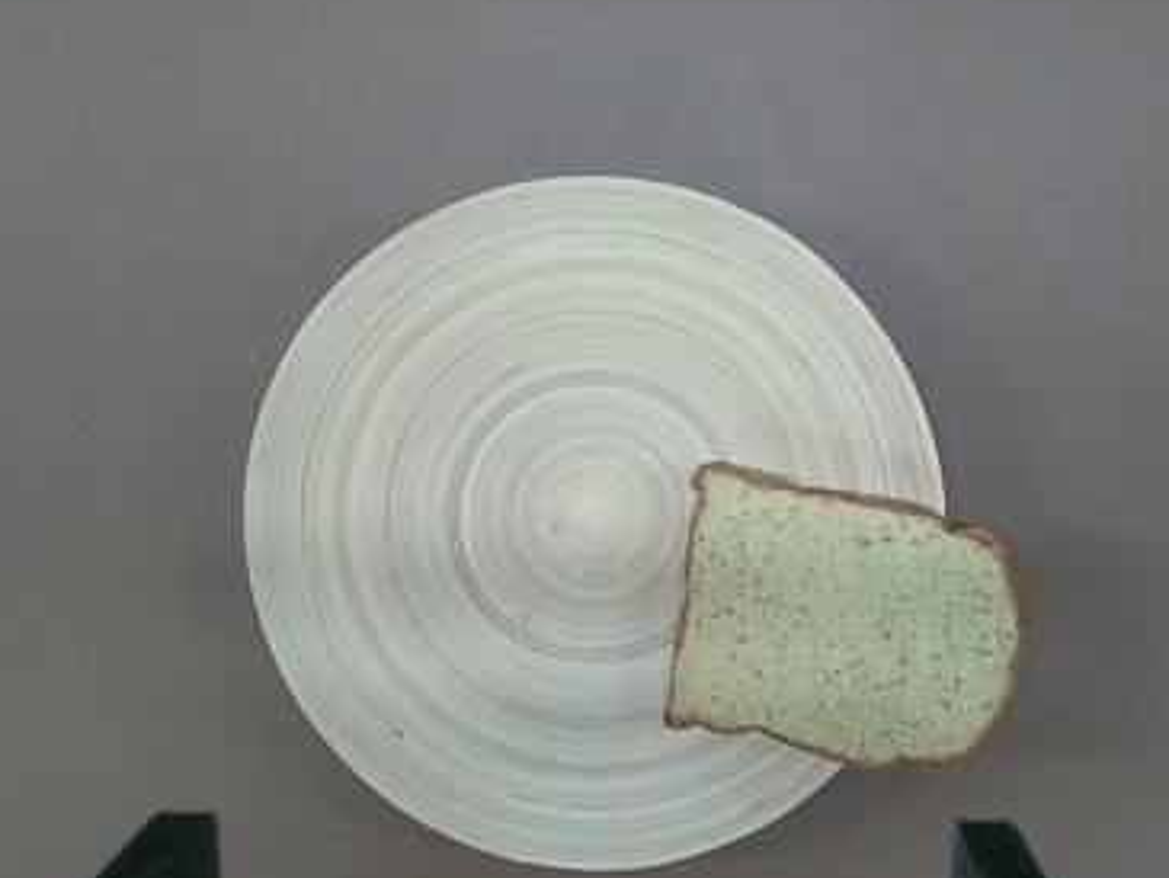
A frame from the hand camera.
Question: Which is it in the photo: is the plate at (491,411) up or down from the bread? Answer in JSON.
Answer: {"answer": "up"}

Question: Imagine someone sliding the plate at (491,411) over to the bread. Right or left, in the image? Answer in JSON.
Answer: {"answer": "right"}

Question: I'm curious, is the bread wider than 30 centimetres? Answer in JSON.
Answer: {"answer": false}

